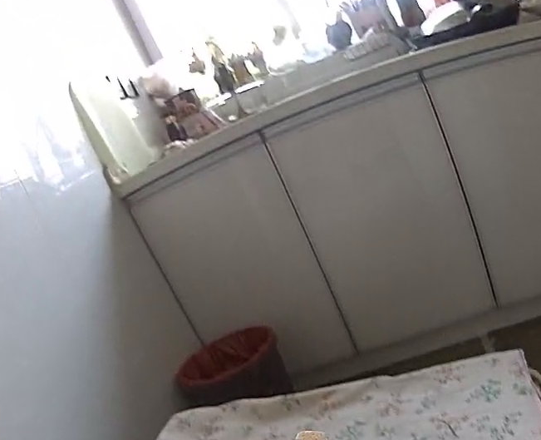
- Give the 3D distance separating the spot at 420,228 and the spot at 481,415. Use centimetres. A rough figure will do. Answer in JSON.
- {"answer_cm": 68}
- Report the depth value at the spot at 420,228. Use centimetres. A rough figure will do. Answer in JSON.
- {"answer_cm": 120}
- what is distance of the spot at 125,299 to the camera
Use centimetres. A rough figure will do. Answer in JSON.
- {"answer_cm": 112}
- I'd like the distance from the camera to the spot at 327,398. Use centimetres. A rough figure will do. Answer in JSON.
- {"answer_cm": 74}
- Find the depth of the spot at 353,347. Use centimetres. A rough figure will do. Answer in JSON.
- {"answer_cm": 131}
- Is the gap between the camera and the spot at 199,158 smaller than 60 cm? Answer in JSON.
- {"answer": false}
